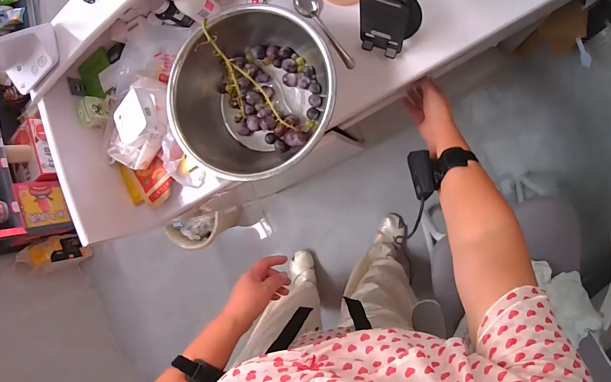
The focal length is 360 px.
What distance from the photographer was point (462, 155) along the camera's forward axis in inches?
18.52

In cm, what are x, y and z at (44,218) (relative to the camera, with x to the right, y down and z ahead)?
(-117.9, 14.3, 130.2)

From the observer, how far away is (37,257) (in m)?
1.248

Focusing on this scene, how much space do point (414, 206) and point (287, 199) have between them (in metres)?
0.469

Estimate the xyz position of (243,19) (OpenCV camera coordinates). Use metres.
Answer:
(-0.096, -0.281, 0.532)

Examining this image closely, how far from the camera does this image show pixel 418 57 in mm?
501

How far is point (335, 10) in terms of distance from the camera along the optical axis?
1.701 ft

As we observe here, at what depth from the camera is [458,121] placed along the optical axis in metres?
1.205

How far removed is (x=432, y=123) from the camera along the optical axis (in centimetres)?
53.3

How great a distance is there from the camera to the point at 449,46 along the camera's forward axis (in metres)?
0.494

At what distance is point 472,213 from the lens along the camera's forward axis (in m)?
0.406

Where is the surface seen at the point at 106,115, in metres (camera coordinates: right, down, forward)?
(-0.374, -0.142, 0.589)

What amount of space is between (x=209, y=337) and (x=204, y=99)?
0.373 meters

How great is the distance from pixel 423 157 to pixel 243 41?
0.345 m

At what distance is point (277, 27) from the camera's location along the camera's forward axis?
552 millimetres

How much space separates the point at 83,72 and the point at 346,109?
534mm
